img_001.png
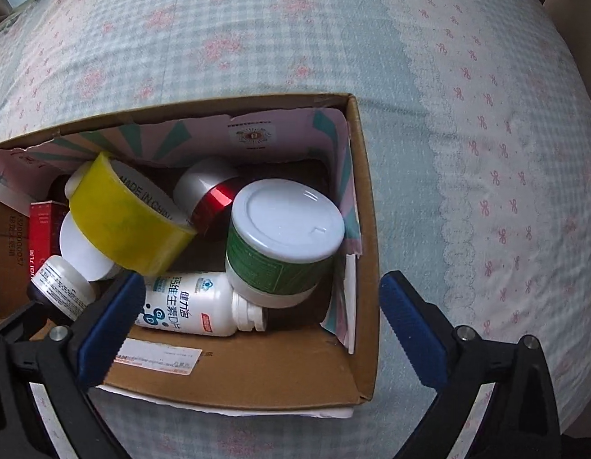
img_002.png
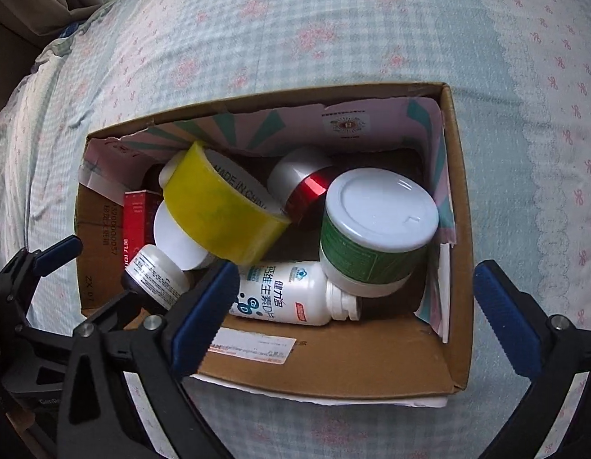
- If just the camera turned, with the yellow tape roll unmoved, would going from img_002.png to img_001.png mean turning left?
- No.
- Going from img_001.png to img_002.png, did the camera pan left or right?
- Left.
